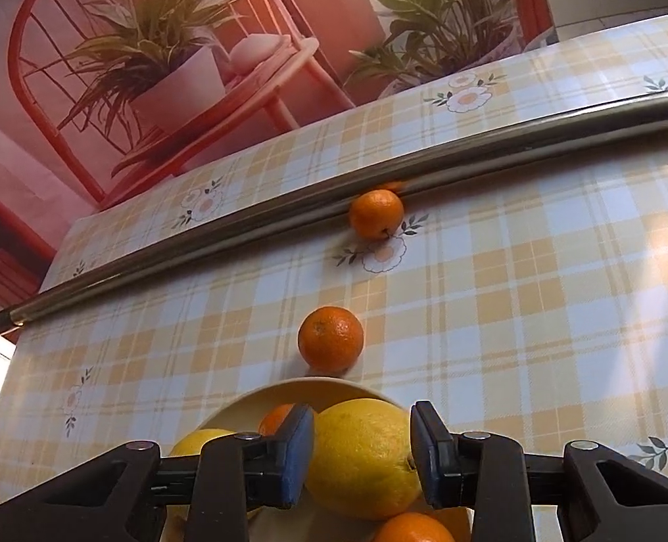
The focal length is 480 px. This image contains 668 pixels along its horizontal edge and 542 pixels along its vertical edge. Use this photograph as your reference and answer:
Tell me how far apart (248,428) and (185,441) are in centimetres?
4.5

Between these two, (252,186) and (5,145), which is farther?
(5,145)

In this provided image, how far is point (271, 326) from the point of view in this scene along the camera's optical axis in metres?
0.333

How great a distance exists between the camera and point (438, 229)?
1.020 feet

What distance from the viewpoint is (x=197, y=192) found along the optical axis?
50.4 cm

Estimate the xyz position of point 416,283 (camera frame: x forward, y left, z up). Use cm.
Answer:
(29.5, -5.0, -0.7)

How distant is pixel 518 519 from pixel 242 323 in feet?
0.989

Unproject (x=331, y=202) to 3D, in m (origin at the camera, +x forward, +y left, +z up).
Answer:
(0.350, 0.002, 0.049)

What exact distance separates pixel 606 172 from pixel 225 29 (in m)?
0.573

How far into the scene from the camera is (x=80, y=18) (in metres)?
0.537

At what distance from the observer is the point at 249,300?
36.0 centimetres

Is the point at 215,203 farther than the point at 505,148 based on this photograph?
Yes

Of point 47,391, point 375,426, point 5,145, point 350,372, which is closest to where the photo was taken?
point 375,426

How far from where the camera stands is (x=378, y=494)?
7.15 inches

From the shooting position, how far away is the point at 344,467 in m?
0.187

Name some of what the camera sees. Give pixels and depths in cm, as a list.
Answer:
- table [613, 300]: 22.4 cm
- lemon [360, 458]: 18.4 cm
- long steel pole [449, 162]: 31.0 cm
- cream bowl [278, 392]: 26.4 cm

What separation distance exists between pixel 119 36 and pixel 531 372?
2.127 ft

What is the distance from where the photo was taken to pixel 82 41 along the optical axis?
0.557m
